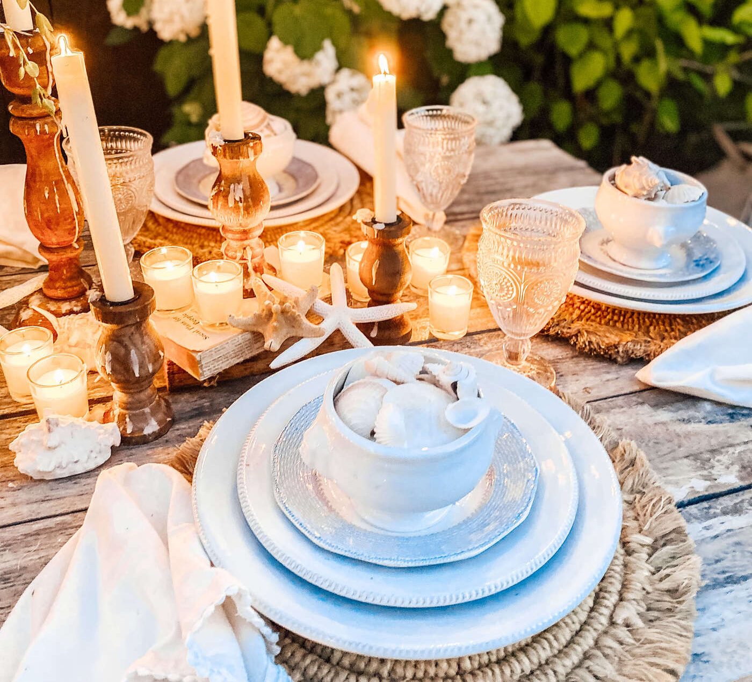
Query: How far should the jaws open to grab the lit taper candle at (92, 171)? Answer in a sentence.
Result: To fit around the lit taper candle at (92, 171), the fingers should spread 2.0 cm.
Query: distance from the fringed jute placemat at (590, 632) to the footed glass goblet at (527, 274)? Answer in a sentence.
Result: The estimated distance from the footed glass goblet at (527, 274) to the fringed jute placemat at (590, 632) is 30.9 cm.
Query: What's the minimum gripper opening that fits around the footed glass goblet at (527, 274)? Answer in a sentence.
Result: The footed glass goblet at (527, 274) is roughly 8.2 cm across.
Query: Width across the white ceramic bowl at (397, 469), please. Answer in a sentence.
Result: The white ceramic bowl at (397, 469) is approximately 11.5 cm in width.
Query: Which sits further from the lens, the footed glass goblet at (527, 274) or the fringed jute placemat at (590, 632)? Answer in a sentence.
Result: For the fringed jute placemat at (590, 632) versus the footed glass goblet at (527, 274), the deeper object is the footed glass goblet.
